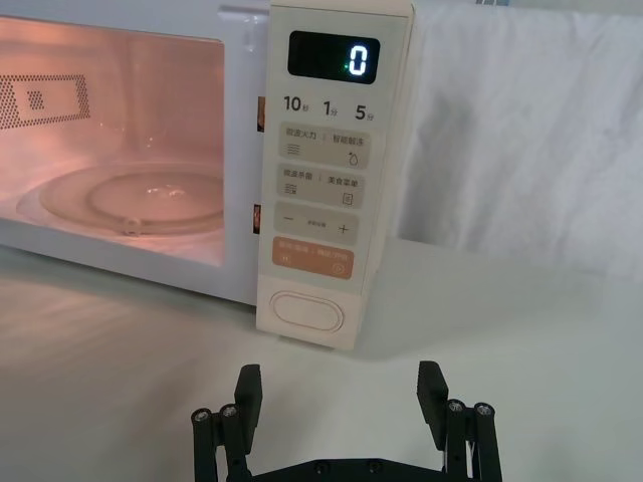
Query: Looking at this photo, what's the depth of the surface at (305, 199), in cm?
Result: 26.6
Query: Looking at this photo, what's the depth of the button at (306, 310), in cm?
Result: 30.3
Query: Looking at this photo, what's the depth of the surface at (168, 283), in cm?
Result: 36.9
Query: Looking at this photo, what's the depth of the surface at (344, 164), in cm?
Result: 25.1
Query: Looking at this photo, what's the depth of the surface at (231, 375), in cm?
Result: 29.4
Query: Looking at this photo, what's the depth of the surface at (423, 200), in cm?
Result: 61.6
